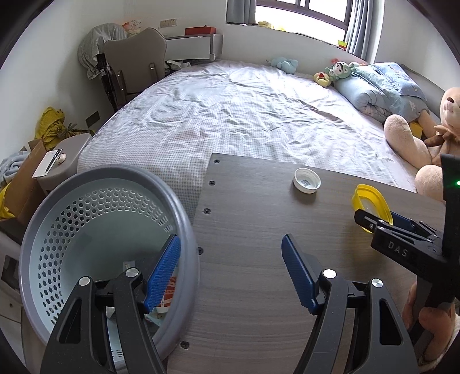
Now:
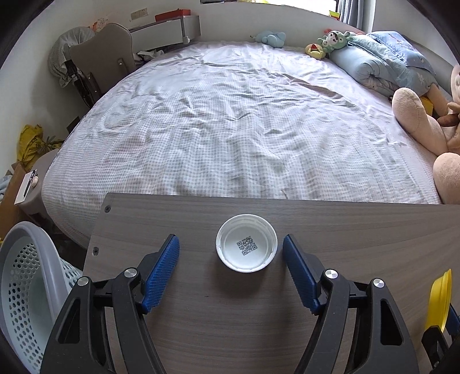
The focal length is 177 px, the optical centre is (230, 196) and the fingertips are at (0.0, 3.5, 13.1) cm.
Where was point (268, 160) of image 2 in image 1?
[294, 159]
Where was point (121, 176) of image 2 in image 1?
[183, 156]
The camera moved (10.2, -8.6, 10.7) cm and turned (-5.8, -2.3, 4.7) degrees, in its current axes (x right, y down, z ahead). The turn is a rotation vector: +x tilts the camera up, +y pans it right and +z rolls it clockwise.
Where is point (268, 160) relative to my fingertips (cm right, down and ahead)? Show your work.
Match in image 1: (294, 159)
Lens distortion: too large to triangulate
Depth by eye ≈ 29.0 cm
Right of the camera ≈ 6.4 cm
Down from the camera ≈ -6.0 cm
From the fingertips = (right, down, depth) − fingertips = (6.4, -6.0, 29.0) − (0.0, 3.5, 13.1) = (6.4, -9.5, 15.9) cm
Between the fingers? no
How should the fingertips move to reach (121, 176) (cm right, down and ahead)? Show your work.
Match in image 1: (183, 156)
Lens distortion: too large to triangulate
Depth by eye ≈ 28.4 cm
Right of the camera ≈ -20.5 cm
Down from the camera ≈ -3.8 cm
From the fingertips = (right, down, depth) − fingertips = (-20.5, -3.8, 28.4) − (0.0, 3.5, 13.1) = (-20.5, -7.3, 15.3) cm
Between the fingers? no
